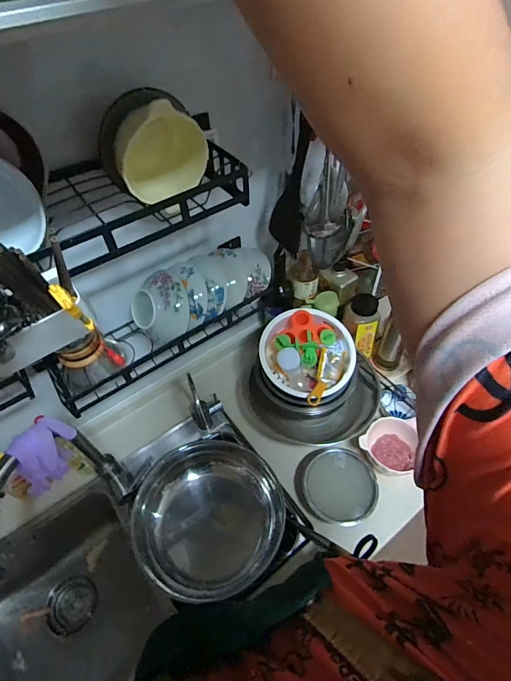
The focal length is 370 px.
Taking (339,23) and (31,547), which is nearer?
(339,23)

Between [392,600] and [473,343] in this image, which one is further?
[392,600]

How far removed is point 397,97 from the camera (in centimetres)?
13.7

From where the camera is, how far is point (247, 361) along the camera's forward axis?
100.0cm

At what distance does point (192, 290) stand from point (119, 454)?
48.7cm

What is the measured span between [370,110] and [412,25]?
0.028 m

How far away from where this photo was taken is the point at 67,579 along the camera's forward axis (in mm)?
884

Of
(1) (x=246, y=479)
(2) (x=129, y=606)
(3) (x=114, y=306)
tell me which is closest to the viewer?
(3) (x=114, y=306)

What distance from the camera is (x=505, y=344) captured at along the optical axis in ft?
0.454

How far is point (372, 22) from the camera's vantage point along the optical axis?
124 millimetres

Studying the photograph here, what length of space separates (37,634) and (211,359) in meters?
0.741

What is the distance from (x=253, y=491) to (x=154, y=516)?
8.31 inches

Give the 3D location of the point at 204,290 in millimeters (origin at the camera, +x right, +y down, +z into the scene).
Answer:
(-92, -90, 658)

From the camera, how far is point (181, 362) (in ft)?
3.180

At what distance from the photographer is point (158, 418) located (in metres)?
0.943

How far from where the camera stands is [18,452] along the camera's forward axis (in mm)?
518

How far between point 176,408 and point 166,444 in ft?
0.322

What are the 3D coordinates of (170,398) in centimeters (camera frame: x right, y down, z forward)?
(-22.2, 15.2, 95.8)

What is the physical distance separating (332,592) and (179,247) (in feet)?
1.952

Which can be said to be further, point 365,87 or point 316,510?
point 316,510

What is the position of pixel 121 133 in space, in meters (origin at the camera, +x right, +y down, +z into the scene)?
(-0.173, -0.267, 0.473)

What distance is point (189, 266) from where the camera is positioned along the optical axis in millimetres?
666

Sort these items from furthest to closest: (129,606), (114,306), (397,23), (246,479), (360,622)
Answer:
(129,606) → (246,479) → (114,306) → (360,622) → (397,23)
